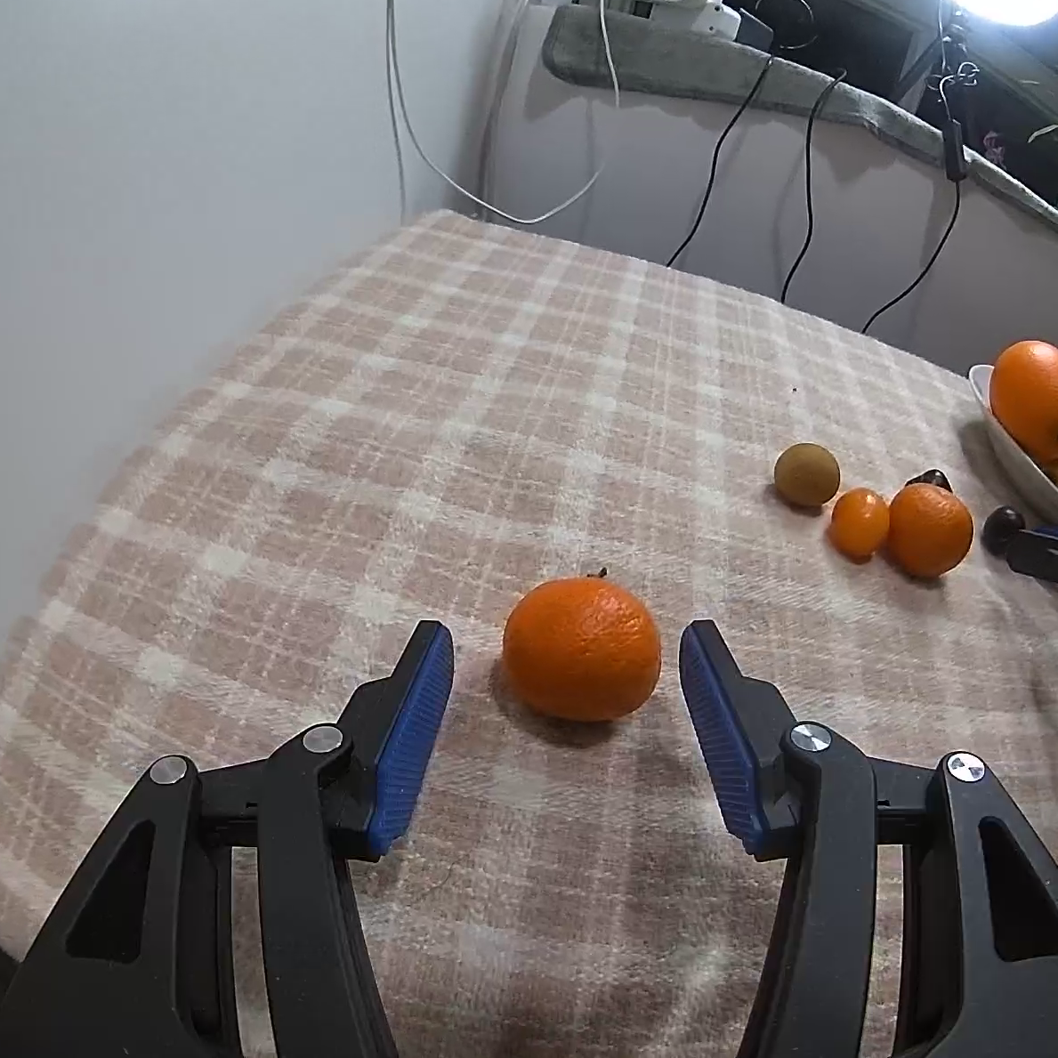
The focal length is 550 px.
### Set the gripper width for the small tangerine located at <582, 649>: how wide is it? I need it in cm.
Close to 3.6 cm.

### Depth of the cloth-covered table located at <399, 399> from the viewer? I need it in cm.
Roughly 20.7 cm from the viewpoint.

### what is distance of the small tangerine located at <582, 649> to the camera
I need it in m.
It's roughly 0.113 m from the lens.

